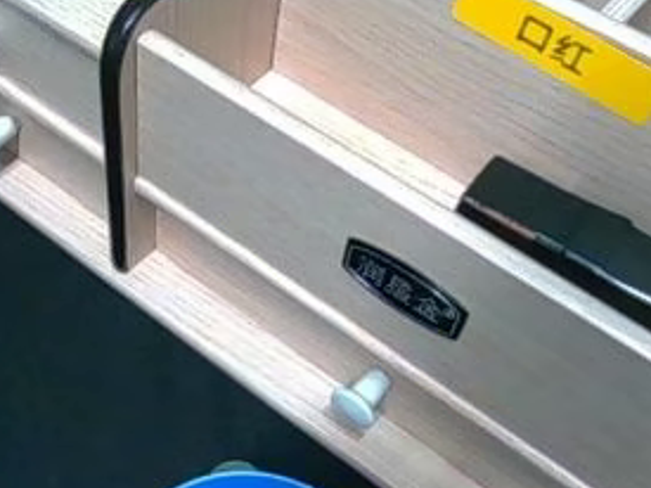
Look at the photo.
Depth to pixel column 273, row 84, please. 269 mm
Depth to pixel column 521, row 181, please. 229 mm
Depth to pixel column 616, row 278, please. 215 mm
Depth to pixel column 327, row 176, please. 194 mm
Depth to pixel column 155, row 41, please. 206 mm
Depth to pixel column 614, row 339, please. 173 mm
